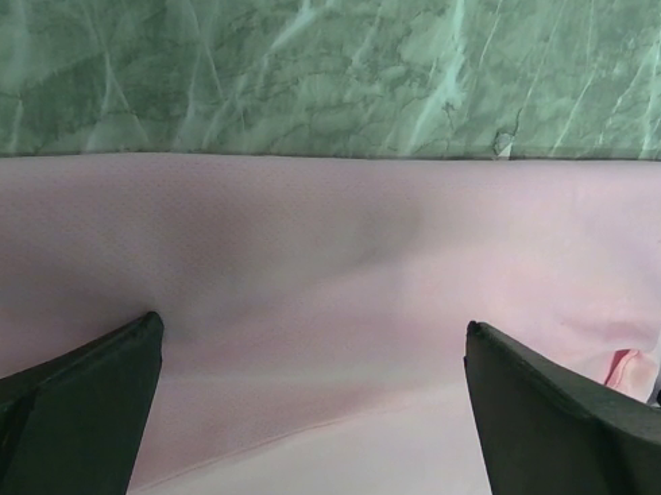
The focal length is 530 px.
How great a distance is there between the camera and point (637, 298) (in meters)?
0.285

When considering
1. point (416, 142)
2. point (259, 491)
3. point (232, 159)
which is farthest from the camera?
point (259, 491)

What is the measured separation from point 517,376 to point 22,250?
118mm

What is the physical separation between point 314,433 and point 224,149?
0.384 feet

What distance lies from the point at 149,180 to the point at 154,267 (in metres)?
0.025

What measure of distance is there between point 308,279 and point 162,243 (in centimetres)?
5.0

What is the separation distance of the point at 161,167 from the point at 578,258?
7.65 inches

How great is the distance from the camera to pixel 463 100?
0.590 ft

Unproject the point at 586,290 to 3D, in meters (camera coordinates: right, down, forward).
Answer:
(0.126, 0.021, 0.258)

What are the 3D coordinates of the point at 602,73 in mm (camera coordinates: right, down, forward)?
(108, -69, 210)

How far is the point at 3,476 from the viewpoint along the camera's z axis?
7.8 cm

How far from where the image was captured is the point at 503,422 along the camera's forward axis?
113 millimetres

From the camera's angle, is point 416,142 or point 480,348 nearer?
point 480,348

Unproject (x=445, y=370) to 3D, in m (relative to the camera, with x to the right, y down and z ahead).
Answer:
(0.050, 0.053, 0.227)

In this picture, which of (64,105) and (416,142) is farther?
(416,142)

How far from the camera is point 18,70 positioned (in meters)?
0.116

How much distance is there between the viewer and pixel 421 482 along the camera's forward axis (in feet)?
0.825

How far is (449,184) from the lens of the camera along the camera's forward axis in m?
0.190

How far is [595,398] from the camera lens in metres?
0.088

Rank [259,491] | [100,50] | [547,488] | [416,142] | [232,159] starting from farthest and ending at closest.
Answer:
[259,491] > [416,142] > [232,159] > [100,50] > [547,488]

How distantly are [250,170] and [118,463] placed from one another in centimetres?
8.2

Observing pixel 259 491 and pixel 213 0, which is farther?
pixel 259 491

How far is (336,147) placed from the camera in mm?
162
